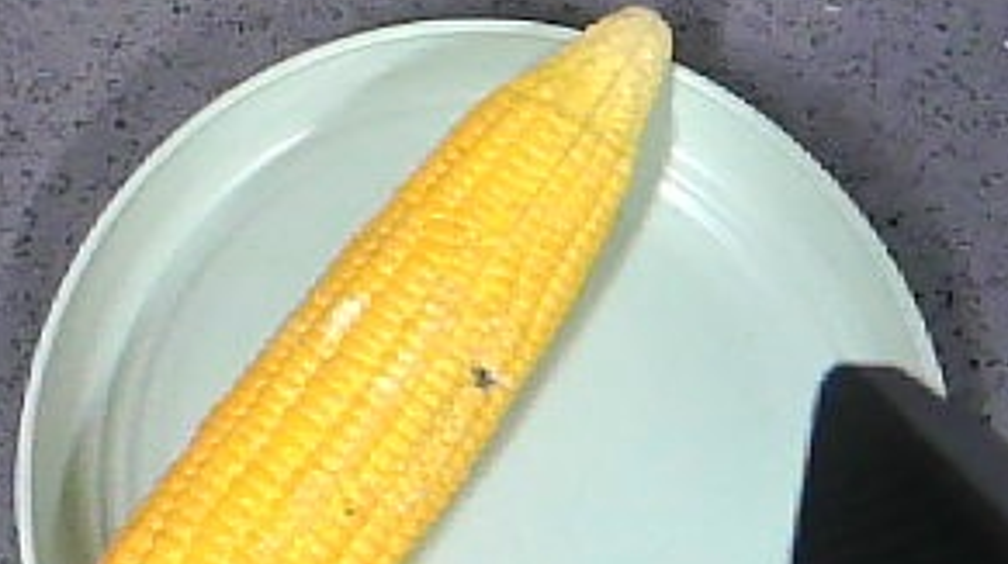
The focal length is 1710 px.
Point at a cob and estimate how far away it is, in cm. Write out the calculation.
Pixel: (310, 482)
Edges: (306, 298), (491, 433)
Size in pixels = √((491 − 306)² + (433 − 298)²) = 229 px
Physical size ≈ 4.7 cm
Distance from the camera = focal length × physical size ÷ size in pixels = 1710 × 4.7 ÷ 229 = 35.1 cm
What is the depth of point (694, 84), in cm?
38.7
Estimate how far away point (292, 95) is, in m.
0.405
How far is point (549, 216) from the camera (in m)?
0.357
